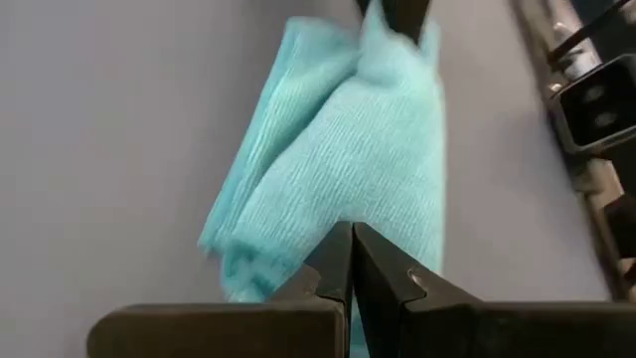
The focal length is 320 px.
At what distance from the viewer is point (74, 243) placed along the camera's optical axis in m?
0.116

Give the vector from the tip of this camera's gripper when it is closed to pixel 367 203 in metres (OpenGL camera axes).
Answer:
(0.006, 0.012, -0.003)

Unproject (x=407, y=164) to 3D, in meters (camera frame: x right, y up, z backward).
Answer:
(0.032, 0.006, -0.119)

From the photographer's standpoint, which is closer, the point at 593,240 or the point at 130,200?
the point at 130,200

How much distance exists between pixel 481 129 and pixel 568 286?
0.100 m

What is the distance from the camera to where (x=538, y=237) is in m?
0.181

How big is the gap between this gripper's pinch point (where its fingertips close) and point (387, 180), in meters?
0.025

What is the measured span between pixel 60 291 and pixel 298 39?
0.450 feet

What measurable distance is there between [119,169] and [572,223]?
0.245 metres

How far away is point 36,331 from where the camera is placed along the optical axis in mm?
104

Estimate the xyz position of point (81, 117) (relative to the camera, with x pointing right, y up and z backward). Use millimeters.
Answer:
(-101, 27, -135)

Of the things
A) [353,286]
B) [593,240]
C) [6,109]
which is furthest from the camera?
[593,240]

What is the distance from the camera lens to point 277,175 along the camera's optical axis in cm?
11.7

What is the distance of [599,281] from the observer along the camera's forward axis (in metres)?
0.180

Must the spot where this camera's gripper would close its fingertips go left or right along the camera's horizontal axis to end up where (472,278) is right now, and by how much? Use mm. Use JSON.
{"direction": "right", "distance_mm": 65}

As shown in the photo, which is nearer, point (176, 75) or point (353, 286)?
point (353, 286)

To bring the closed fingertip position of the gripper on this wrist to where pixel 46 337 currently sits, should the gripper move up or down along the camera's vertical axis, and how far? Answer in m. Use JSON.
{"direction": "down", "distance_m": 0.032}

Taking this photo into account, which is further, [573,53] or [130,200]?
[573,53]

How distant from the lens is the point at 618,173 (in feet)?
0.638

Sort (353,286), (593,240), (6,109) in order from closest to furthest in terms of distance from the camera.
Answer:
(353,286), (6,109), (593,240)

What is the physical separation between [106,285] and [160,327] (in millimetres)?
100

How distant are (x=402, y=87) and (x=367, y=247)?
0.254 ft

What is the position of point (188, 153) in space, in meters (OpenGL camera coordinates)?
(-0.059, 0.013, -0.142)

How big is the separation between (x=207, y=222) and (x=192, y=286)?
0.025 meters

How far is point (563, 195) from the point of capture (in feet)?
0.657

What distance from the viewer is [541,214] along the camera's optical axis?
0.618ft

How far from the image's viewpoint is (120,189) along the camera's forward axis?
128 mm
